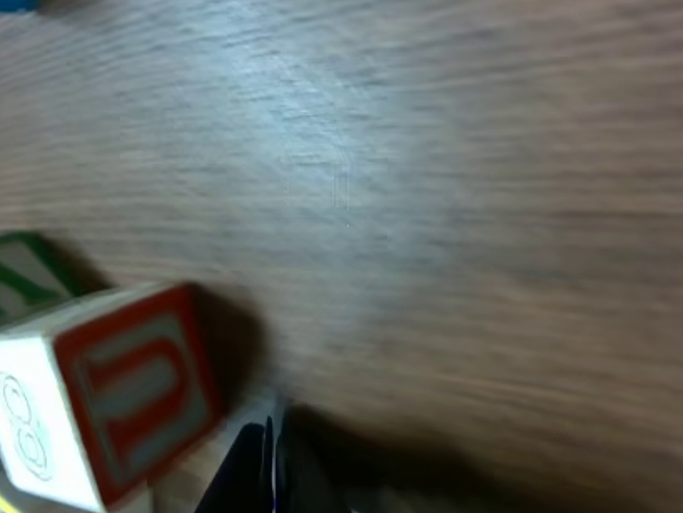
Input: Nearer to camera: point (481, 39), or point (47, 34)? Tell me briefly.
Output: Point (481, 39) is nearer the lens.
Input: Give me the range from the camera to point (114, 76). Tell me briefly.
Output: The depth is 9.6 centimetres.
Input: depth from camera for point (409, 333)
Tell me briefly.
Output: 7.8 centimetres from the camera.
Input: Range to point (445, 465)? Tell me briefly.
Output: The camera is 8.1 centimetres from point (445, 465).
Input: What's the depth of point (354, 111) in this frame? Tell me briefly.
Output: About 7.4 centimetres from the camera.
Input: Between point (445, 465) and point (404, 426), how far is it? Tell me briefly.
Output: Around 0.8 centimetres.
